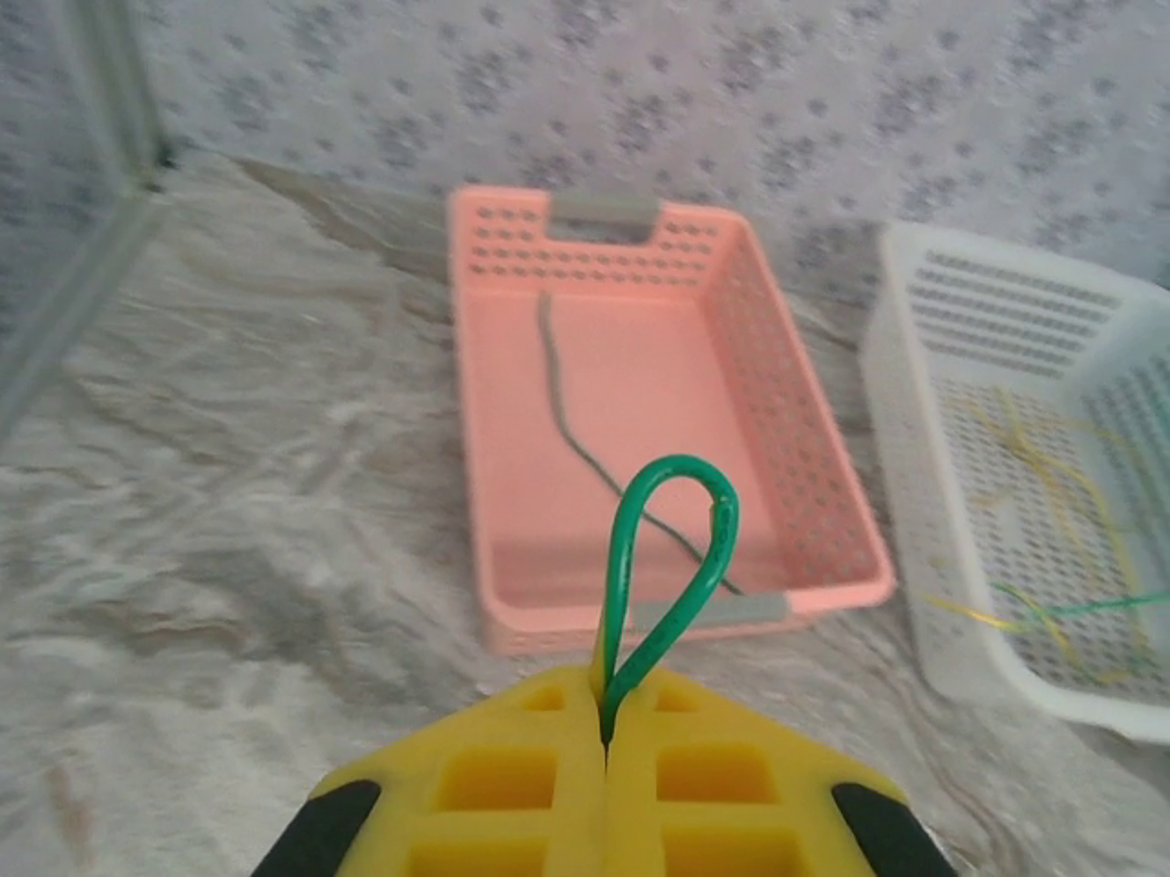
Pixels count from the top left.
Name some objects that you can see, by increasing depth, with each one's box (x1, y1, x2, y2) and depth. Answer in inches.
- pink plastic basket: [450, 186, 892, 652], 21.2 in
- white plastic basket: [861, 225, 1170, 744], 22.4 in

